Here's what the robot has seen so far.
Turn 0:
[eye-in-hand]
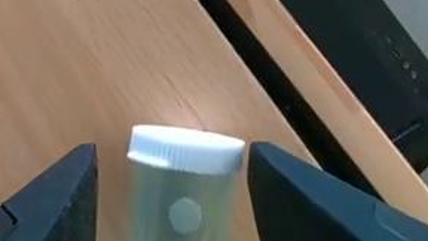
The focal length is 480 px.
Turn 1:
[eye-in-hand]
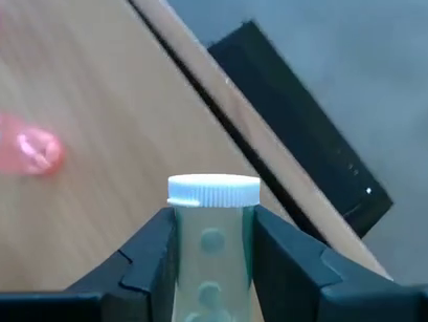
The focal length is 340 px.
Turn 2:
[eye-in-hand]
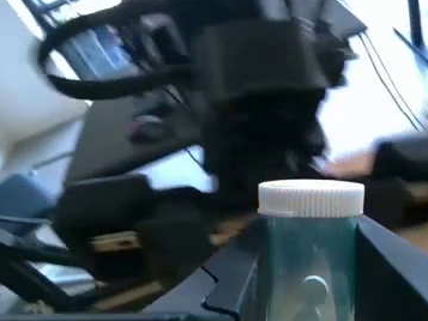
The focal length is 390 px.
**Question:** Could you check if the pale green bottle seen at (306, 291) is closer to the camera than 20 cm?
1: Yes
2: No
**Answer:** 1

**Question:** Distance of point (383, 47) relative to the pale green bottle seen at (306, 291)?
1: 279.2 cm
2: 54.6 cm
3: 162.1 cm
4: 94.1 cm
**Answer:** 1

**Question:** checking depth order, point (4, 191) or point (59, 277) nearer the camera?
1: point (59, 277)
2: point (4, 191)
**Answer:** 1

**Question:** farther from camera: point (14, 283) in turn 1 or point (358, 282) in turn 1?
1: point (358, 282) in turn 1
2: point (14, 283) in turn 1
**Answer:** 2

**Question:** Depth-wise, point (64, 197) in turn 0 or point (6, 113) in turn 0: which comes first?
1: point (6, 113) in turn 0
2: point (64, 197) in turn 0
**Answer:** 2

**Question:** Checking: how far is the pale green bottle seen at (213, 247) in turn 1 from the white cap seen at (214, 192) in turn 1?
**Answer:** 1.5 cm.

